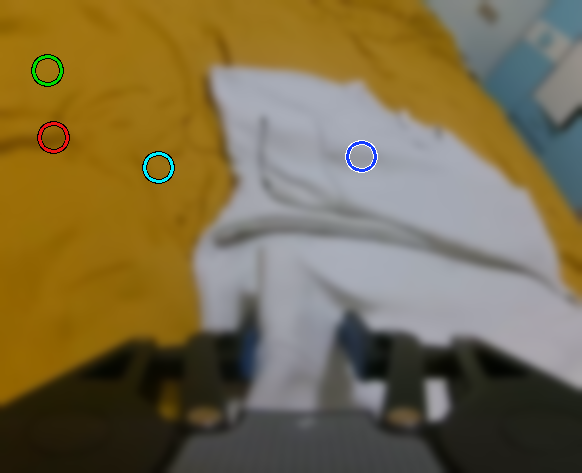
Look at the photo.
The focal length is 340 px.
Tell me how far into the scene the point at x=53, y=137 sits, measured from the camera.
18.0 cm.

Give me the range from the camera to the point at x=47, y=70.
21.4 cm.

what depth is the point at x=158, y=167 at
21.3 cm.

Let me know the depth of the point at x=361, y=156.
30.5 cm.

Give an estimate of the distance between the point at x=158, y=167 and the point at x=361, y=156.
18.3 cm.

